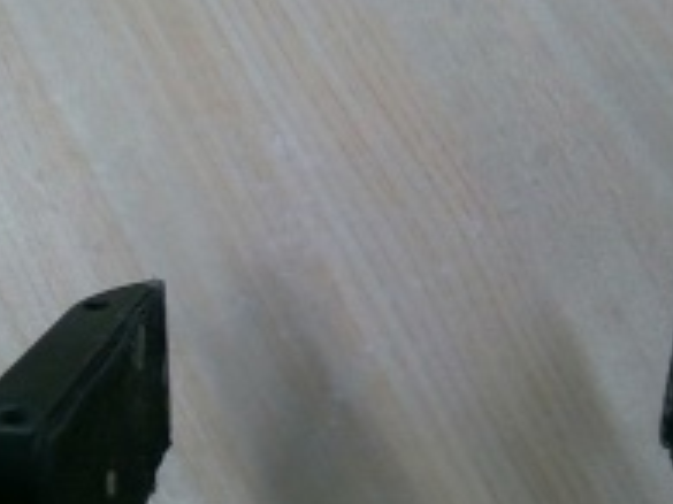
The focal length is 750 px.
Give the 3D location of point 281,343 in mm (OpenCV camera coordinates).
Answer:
(-9, 15, 125)

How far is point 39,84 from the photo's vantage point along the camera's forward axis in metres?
0.134

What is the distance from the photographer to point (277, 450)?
123mm

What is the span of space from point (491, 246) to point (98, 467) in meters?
0.075

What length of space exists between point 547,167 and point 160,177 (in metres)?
0.066

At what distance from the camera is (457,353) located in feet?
0.406

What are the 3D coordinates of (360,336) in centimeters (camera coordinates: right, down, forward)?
(0.4, 1.4, 12.5)

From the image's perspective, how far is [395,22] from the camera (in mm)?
133

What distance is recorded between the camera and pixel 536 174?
128 millimetres

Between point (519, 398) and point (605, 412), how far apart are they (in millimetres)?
14

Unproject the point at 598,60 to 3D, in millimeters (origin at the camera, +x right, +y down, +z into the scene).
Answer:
(45, -33, 130)

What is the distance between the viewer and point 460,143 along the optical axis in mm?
129

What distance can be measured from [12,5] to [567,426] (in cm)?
12.2

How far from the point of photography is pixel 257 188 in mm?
129

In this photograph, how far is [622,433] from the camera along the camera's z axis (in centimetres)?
12.1

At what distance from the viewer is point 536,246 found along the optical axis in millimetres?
126

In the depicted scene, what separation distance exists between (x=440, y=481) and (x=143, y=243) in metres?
0.064
